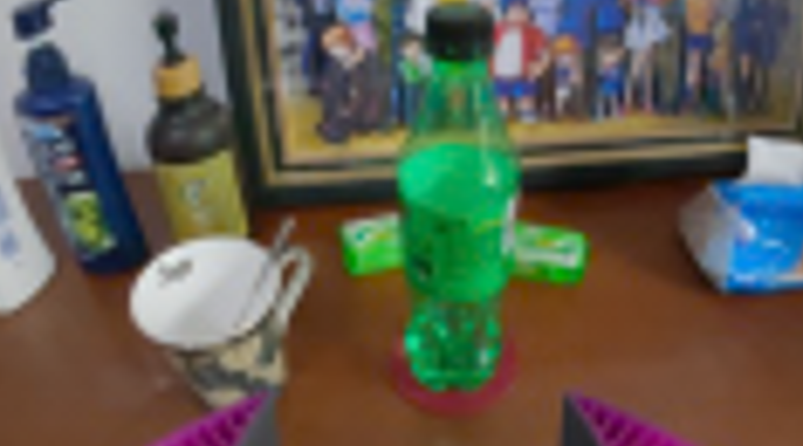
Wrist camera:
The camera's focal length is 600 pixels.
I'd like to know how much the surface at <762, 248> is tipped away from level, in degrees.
about 65 deg
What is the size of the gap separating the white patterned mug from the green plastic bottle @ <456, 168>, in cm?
about 7.3 cm
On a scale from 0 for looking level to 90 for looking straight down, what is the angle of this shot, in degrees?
about 39 deg
